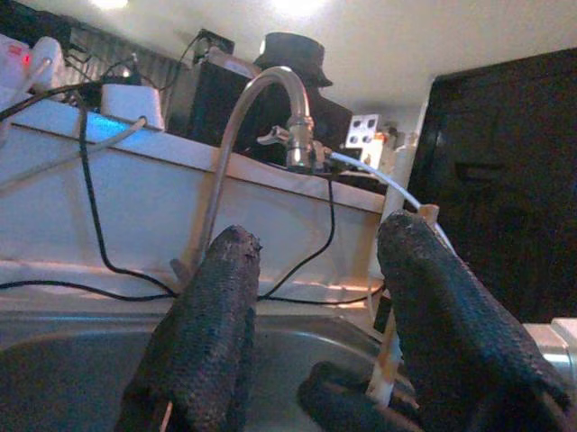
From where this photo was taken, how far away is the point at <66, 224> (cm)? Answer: approximately 43.9cm
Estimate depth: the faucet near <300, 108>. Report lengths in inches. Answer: approximately 14.4in
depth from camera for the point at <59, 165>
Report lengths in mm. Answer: approximately 424mm
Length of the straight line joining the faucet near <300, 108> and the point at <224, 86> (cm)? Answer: approximately 22.9cm
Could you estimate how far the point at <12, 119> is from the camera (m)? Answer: approximately 0.380m
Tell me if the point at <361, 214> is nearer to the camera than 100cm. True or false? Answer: true
